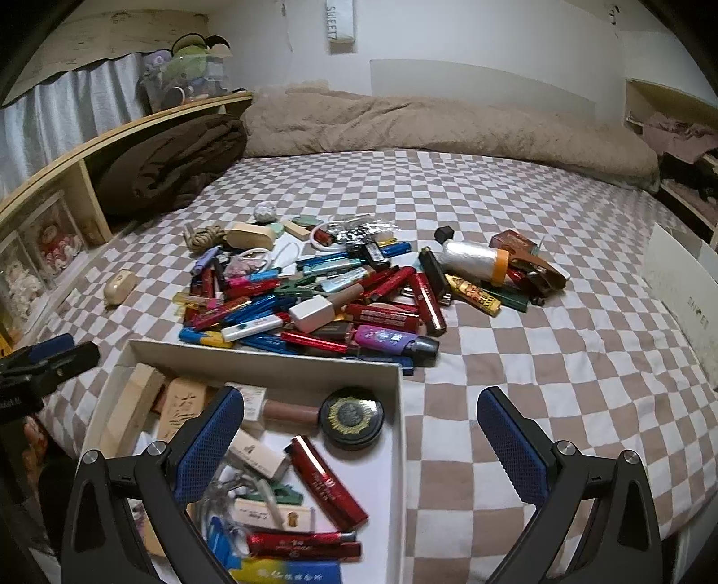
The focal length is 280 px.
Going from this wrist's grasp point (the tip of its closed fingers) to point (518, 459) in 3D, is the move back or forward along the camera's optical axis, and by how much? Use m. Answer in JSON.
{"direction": "back", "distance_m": 0.058}

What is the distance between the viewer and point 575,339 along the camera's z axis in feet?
0.785

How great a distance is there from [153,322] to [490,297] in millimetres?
415

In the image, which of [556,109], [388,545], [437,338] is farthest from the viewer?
[556,109]

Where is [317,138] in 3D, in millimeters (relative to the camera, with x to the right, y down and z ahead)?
(-142, -580, 815)

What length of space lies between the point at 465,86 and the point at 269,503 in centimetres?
139.3

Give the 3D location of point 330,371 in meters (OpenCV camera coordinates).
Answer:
(-0.022, 0.046, 0.201)

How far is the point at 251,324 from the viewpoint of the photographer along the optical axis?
263mm

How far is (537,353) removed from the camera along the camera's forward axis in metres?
0.239

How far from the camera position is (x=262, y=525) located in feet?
0.415

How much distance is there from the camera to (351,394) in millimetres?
205

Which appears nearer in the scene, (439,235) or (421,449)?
(421,449)

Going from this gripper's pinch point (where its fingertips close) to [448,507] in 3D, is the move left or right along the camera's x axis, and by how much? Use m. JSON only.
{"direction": "right", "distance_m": 0.061}

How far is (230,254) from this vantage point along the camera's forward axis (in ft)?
1.300

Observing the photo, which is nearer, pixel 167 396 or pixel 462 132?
pixel 167 396

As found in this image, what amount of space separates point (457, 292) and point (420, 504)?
221 millimetres

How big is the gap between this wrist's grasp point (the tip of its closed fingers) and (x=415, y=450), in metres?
0.100

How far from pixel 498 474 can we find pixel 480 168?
707mm

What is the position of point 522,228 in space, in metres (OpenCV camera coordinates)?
(0.289, -0.143, 0.422)

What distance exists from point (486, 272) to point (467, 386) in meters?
0.138

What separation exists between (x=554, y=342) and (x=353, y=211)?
0.362 m

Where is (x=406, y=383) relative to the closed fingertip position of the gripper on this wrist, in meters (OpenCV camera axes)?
(0.040, 0.028, 0.104)

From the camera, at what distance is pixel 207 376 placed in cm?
21.8

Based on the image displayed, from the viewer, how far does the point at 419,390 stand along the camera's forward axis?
0.748ft

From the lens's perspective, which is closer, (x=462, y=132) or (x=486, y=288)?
(x=486, y=288)

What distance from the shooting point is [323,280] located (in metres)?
0.306

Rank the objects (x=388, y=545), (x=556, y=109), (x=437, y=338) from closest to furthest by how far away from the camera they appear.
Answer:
(x=388, y=545) < (x=437, y=338) < (x=556, y=109)
